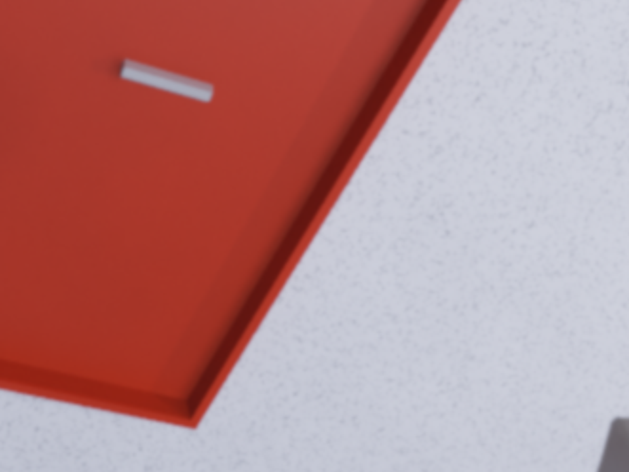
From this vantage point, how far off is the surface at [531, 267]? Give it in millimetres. 463 mm.
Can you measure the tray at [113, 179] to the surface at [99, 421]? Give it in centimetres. 15.0 cm.
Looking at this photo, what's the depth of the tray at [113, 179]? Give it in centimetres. 36.0 cm.
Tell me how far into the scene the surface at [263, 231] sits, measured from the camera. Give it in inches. 15.7 in.
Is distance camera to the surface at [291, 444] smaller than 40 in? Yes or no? Yes.
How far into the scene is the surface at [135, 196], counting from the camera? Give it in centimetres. 36.8 cm.
